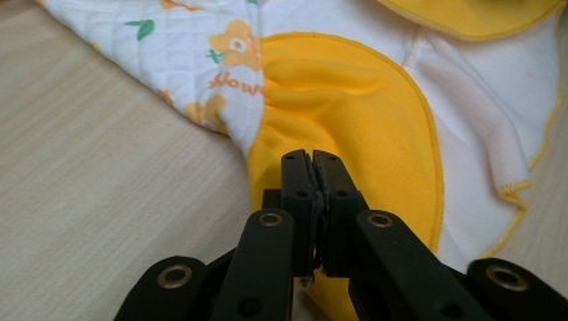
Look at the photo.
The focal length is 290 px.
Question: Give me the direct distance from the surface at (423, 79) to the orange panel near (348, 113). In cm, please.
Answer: approximately 6.6 centimeters

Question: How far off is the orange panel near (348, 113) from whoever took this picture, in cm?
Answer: approximately 12.5 centimeters

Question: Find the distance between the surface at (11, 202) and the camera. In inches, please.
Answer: approximately 4.2 inches

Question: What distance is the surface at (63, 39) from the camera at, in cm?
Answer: approximately 14.1 centimeters

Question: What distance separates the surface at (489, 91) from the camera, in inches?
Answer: approximately 6.3 inches

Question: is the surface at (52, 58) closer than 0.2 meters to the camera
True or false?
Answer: true

